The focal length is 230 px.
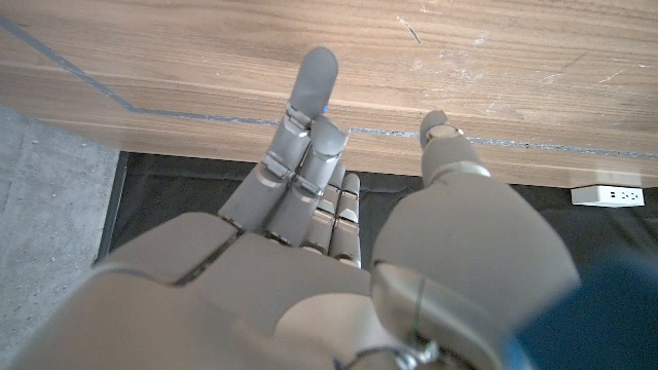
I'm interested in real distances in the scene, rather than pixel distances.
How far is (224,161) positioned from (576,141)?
72.3 centimetres

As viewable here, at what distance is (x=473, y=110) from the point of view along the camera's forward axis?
0.306 metres

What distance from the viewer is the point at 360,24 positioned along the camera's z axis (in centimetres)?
19.0

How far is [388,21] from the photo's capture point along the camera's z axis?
18.6 centimetres

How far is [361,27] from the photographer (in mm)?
193

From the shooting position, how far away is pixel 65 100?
342 mm

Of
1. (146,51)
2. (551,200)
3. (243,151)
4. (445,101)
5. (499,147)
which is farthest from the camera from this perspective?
(551,200)

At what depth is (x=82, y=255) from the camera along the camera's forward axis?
21.13 inches

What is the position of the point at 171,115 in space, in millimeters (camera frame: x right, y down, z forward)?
(-262, -116, 372)

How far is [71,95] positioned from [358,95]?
40.9cm

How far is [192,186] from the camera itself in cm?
59.8

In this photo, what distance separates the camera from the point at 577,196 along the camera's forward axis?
0.672 m

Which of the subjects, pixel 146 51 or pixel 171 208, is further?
pixel 171 208

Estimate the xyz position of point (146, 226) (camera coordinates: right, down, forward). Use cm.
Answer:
(-47.4, 7.8, 58.4)

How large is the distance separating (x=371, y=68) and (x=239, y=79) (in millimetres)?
155

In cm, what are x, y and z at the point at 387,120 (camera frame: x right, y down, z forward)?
(8.2, -10.2, 34.7)

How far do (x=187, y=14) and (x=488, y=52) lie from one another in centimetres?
26.7

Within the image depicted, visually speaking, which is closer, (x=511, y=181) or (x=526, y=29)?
(x=526, y=29)

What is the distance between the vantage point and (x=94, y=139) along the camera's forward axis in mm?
505

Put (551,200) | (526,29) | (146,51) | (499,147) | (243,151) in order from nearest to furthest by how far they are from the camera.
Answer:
(526,29), (146,51), (499,147), (243,151), (551,200)

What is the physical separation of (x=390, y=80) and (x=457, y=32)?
77mm

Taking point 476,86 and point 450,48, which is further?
point 476,86

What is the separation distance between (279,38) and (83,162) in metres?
0.606
